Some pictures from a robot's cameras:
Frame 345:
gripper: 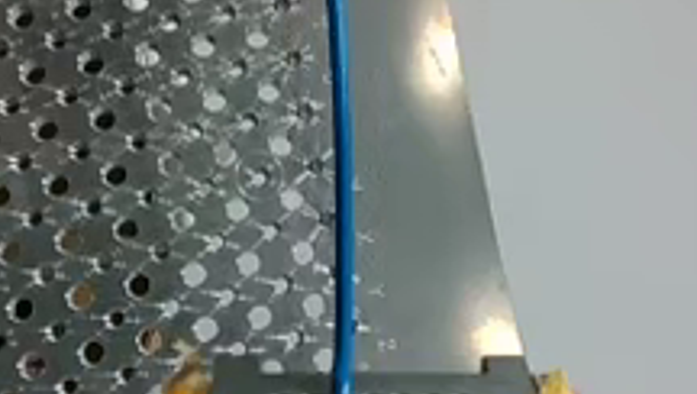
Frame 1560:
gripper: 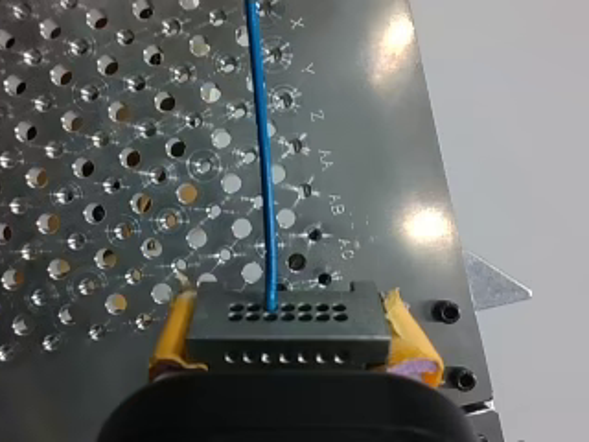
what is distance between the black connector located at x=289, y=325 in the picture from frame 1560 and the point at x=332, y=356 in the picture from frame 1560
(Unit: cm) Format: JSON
{"estimate_cm": 1.0}

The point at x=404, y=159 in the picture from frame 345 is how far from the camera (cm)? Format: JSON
{"estimate_cm": 35.9}

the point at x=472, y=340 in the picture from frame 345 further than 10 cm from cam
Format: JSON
{"estimate": true}

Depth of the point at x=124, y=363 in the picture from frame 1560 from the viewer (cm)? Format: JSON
{"estimate_cm": 23.6}

